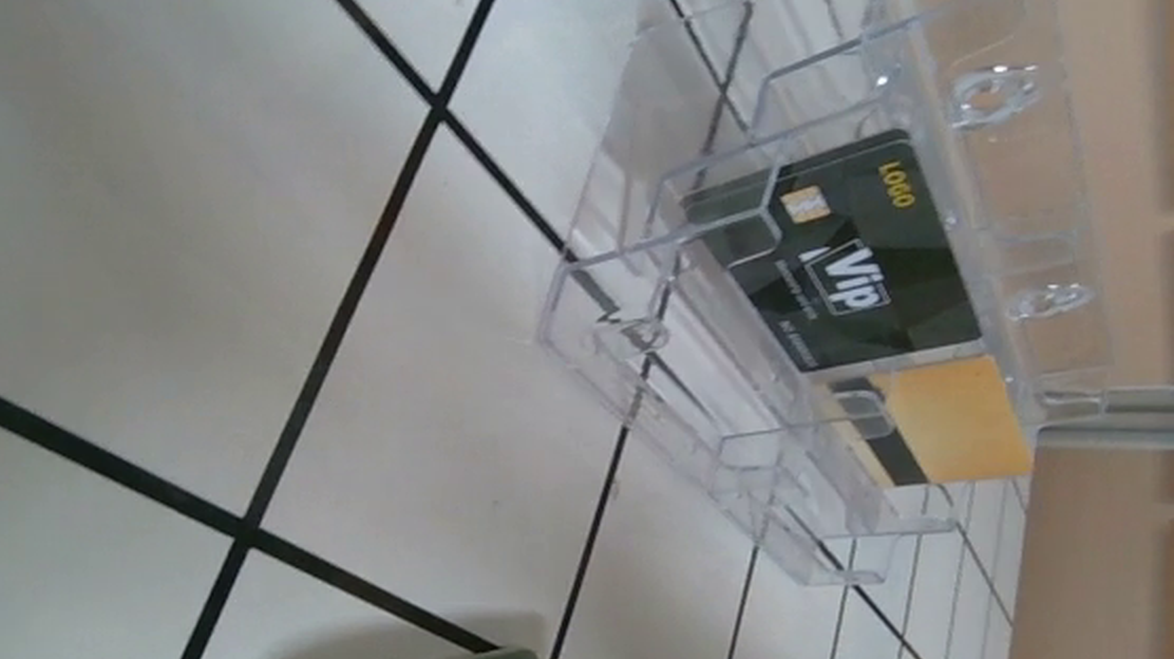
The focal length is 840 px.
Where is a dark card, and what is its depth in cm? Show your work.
Pixel: (858, 286)
Opposite edges: (750, 299), (943, 230)
Size in pixels = sqrt((943 - 750)^2 + (299 - 230)^2) = 205 px
Real size: about 5.2 cm
Distance from the camera = focal length * real size / size in pixels = 840 * 5.2 / 205 = 21.3 cm
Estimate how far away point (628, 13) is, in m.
0.23
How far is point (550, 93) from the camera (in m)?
0.21
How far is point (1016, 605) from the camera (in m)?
0.72
